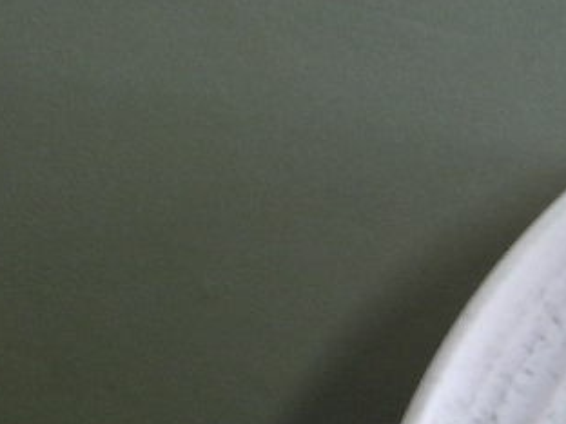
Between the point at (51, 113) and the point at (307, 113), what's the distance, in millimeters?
~51 millimeters.
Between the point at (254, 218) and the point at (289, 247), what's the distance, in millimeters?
~9 millimeters.
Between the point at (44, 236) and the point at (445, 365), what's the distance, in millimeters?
~82 millimeters.
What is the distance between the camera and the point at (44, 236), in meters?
~0.170 meters.
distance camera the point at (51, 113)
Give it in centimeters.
~16.9 centimeters.
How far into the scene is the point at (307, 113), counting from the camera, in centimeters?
~16.9 centimeters.
